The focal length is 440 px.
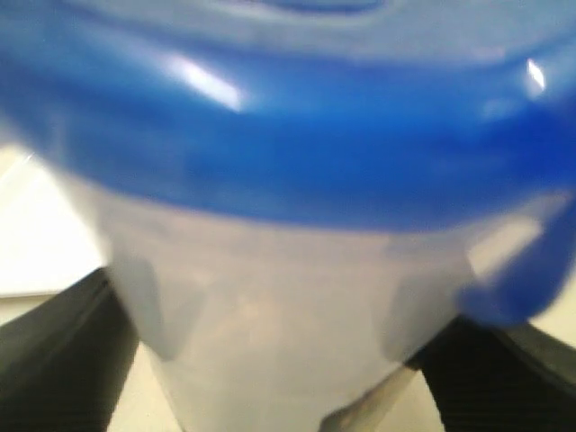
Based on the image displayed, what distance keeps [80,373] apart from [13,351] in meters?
0.019

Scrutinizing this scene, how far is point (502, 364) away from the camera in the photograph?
0.078 meters

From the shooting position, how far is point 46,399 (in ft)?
0.235

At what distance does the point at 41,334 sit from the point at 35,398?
0.011 metres

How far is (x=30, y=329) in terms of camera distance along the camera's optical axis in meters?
0.077

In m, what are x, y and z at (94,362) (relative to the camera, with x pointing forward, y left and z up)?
(0.091, 0.039, -0.034)

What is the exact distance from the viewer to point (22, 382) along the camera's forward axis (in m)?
0.064

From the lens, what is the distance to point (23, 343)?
72mm

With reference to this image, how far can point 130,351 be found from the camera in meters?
0.110

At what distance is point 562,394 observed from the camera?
0.203 feet

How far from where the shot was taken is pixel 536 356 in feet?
0.243

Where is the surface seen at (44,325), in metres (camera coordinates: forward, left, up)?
(0.079, 0.043, -0.023)

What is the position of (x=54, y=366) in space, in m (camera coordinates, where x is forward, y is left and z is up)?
(0.074, 0.038, -0.028)

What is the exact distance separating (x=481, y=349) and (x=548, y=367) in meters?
0.017

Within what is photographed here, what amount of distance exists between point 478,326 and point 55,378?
79 mm

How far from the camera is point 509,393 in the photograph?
0.248 feet
